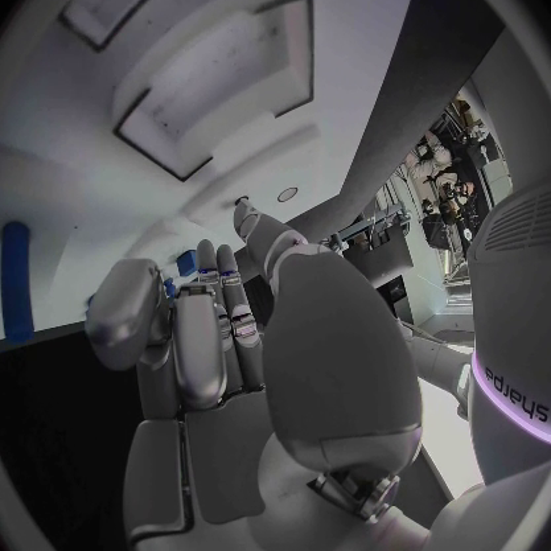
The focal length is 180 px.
pixel (234, 134) further than 3 centimeters from cam
Return JSON.
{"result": true}

What distance is pixel (176, 258) from the camera at in centimeters? Return JSON.
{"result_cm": 17.6}

Compare the depth of pixel (146, 229) and pixel (221, 130); which is closer to the camera? Return JSON.
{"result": "pixel (221, 130)"}

distance camera pixel (319, 135)
(Unit: centimeters) Return JSON.
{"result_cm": 11.5}

Looking at this photo, would you say pixel (379, 136) is nearer to the camera than pixel (377, 120)? Return JSON.
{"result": false}

Measure how far pixel (146, 229) and pixel (176, 258) are from each other. (Unit: centimeters) Return JSON.
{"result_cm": 6.4}

Kindly provide the distance between pixel (234, 134) and pixel (377, 120). (Unit: centimeters) Return JSON.
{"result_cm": 14.6}

